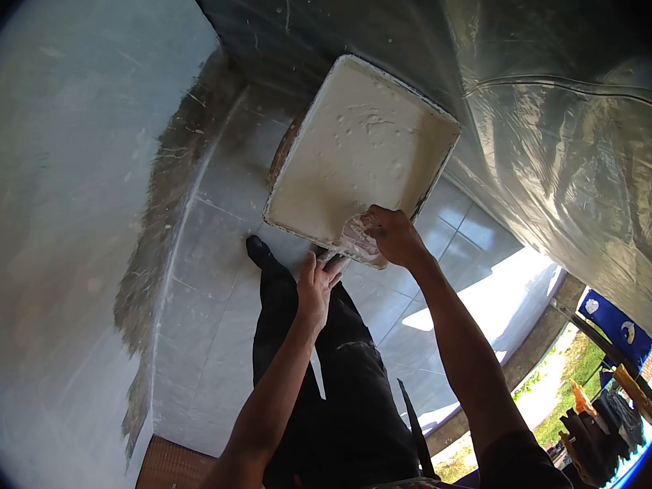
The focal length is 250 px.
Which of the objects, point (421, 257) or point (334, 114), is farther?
point (334, 114)

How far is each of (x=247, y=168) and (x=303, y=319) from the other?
0.714 m

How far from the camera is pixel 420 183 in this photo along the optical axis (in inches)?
19.22

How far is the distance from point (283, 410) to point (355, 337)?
0.437 metres

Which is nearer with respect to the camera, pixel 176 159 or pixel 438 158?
pixel 438 158

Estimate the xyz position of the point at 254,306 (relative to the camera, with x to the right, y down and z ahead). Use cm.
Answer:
(-32.5, 28.3, 108.6)

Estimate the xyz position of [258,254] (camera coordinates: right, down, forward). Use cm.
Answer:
(-26.7, 4.1, 96.8)

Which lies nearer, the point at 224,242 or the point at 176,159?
the point at 176,159

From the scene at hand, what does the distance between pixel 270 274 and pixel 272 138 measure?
0.509 metres

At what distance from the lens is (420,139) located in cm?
46.5

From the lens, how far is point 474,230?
1.141 m

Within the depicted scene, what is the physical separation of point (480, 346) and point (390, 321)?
3.213 ft

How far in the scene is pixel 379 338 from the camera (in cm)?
124.2

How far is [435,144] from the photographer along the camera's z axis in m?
0.473

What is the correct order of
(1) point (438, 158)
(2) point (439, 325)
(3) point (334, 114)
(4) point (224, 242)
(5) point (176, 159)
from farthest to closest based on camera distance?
(4) point (224, 242)
(5) point (176, 159)
(1) point (438, 158)
(3) point (334, 114)
(2) point (439, 325)

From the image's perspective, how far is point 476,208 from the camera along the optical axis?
1.119 m

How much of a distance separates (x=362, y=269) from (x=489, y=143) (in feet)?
2.588

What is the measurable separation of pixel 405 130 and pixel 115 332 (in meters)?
0.966

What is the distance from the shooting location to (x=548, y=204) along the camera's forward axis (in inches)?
17.12

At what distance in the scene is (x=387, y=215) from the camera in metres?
0.396

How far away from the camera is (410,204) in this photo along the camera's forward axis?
19.32 inches

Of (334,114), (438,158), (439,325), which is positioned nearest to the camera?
(439,325)

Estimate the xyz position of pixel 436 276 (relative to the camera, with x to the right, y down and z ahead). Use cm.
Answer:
(16.3, 4.7, 34.2)
